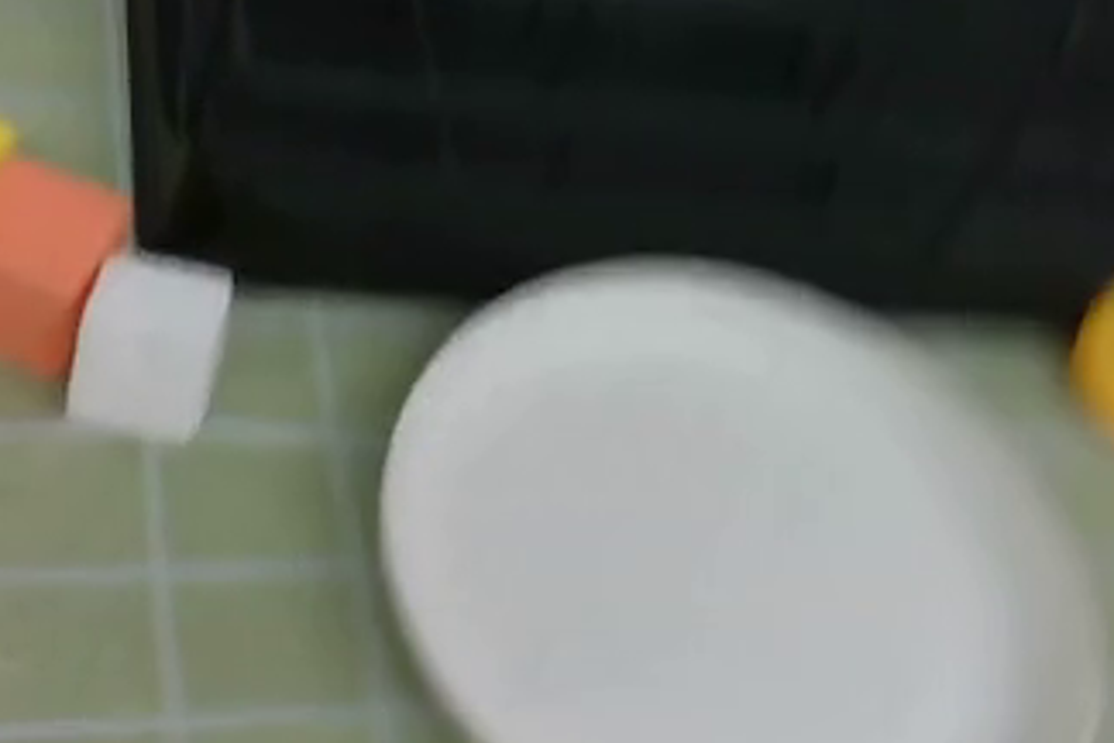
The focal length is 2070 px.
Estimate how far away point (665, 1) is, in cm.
66.7
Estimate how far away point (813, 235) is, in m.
0.60
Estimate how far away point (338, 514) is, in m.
0.52
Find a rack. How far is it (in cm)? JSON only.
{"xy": [1026, 80], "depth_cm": 70.2}
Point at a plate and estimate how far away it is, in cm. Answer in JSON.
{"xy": [744, 596], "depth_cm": 53.5}
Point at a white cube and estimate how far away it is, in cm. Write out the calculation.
Location: (156, 318)
Edges: (127, 430), (170, 260)
Span in pixels = √((170 - 127)² + (430 - 260)²) = 175 px
Real span ≈ 4.4 cm
Depth = focal length · real span / span in pixels = 2070 · 4.4 / 175 = 52.0 cm
